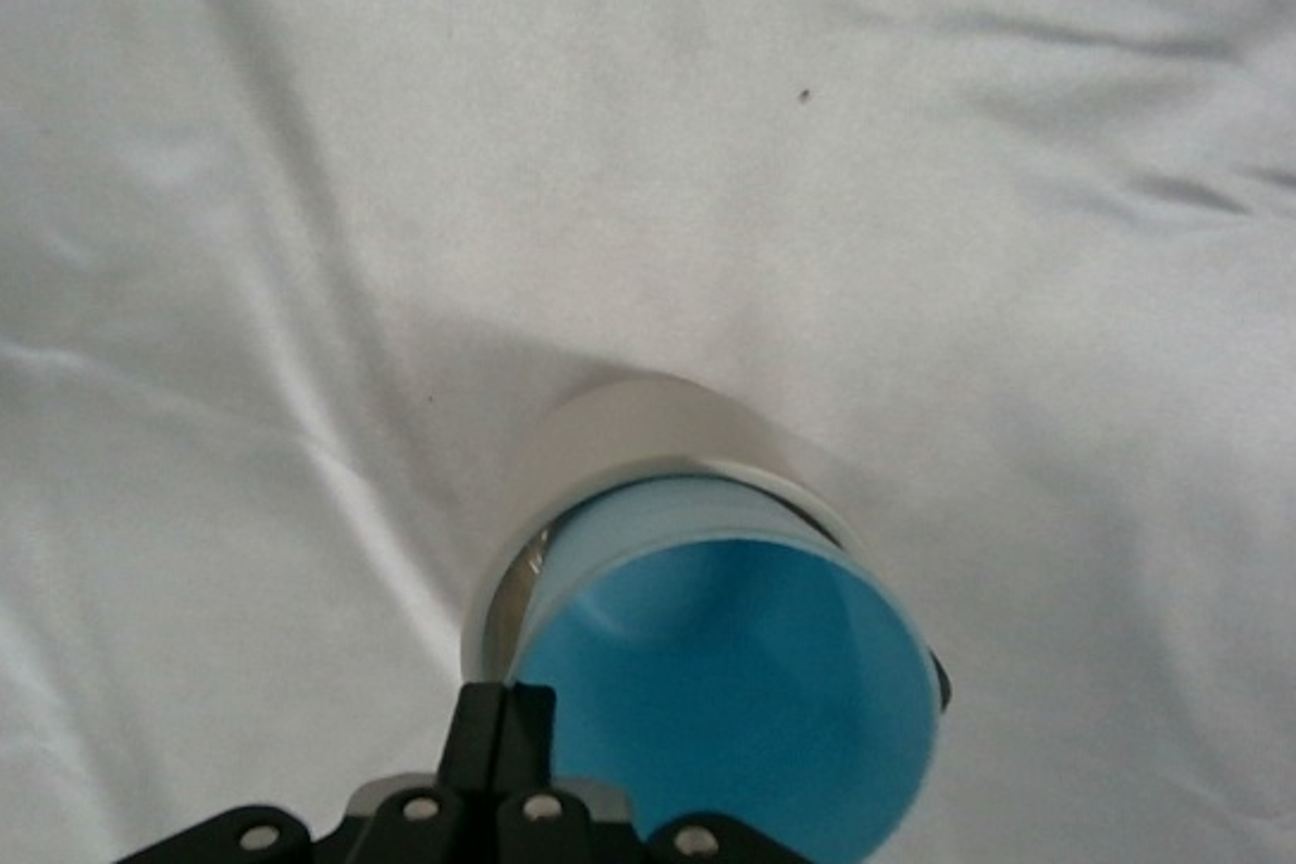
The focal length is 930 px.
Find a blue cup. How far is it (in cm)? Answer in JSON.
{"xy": [733, 669], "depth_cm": 22.6}
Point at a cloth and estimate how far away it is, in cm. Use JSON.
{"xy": [239, 173], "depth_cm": 25.0}
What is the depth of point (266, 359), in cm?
26.6
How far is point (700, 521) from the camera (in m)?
0.16
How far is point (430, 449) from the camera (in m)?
0.28
